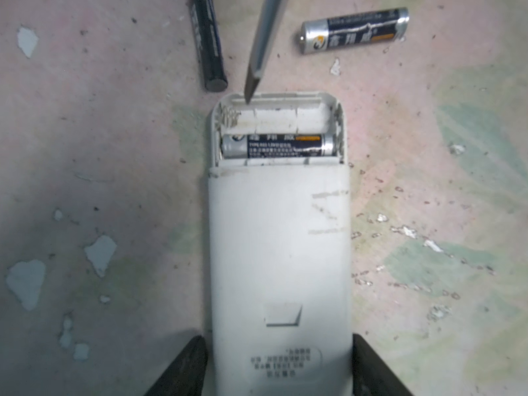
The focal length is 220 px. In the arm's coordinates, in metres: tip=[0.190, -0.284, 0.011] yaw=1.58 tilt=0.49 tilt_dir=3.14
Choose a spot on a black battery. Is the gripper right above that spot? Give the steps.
Black battery: at (207, 54)
Going straight down, the gripper lands at: (272, 345)
Gap right in the image ≈ -0.026 m
Gap up in the image ≈ 0.113 m
Image right, in the arm's axes = (cos(yaw), sin(yaw)) = (cos(1.58), sin(1.58)) = (-0.009, 1.000)
Image up, in the arm's axes = (-sin(yaw), cos(yaw)) = (-1.000, -0.009)
Move = gap right · image right + gap up · image up = -0.026 · (-0.009, 1.000) + 0.113 · (-1.000, -0.009) = (-0.113, -0.027) m
Goal = tip + move = (0.190, -0.284) + (-0.113, -0.027) = (0.077, -0.311) m
Distance to move = √((-0.113)² + (-0.027)²) = 0.116 m
Lined up (within 0.02 m)? 0.116 ≥ 0.02, so no
